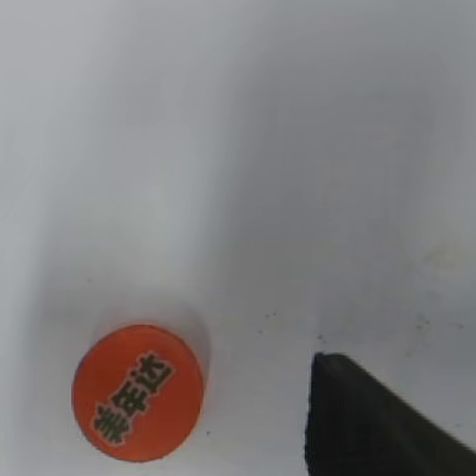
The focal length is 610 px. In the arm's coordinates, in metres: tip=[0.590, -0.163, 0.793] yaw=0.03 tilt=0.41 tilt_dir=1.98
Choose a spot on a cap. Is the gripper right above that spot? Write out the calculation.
Cap: pixel (138, 391)
Where the gripper would land: (164, 383)
Error right in the picture ≈ -0.006 m
Error up in the picture ≈ -0.002 m
Picture right, in the arm's axes = (cos(yaw), sin(yaw)) = (cos(0.03), sin(0.03)) = (1.000, 0.030)
Picture up, in the arm's axes = (-sin(yaw), cos(yaw)) = (-0.030, 1.000)
Move = error right * picture right + error up * picture up = -0.006 * (1.000, 0.030) + (-0.002) * (-0.030, 1.000) = (-0.006, -0.002) m
Target = tip + move = (0.590, -0.163) + (-0.006, -0.002) = (0.584, -0.165) m
Distance to move = sqrt((-0.006)^2 + (-0.002)^2) = 0.006 m
Lined up (within 0.02 m)? 0.006 < 0.02, so yes
